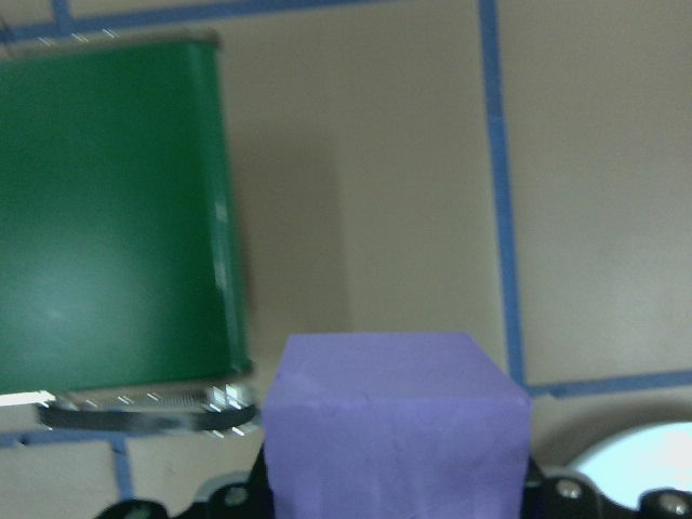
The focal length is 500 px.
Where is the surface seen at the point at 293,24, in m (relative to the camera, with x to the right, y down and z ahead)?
(-0.032, -0.133, 0.283)

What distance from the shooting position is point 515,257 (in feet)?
0.967

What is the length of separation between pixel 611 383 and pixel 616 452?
40 mm

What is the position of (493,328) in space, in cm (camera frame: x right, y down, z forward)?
(8.5, 4.1, 29.9)

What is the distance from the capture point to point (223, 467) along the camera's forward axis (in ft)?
1.009

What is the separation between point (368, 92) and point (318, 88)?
0.028 metres

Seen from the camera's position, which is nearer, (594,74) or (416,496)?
(416,496)

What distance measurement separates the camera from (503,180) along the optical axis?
0.290 metres

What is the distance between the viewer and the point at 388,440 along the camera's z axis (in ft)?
0.376

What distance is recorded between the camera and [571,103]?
285 millimetres

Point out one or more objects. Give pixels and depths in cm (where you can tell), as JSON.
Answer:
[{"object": "purple block", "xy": [396, 422], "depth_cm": 11.4}, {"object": "green conveyor belt", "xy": [109, 215]}]

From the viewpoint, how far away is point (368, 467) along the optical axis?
0.379ft

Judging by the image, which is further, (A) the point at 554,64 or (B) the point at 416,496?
(A) the point at 554,64

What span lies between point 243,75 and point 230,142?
3.9cm

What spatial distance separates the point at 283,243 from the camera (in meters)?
0.294

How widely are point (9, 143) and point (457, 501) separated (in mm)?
227

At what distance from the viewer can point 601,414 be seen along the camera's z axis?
306 millimetres
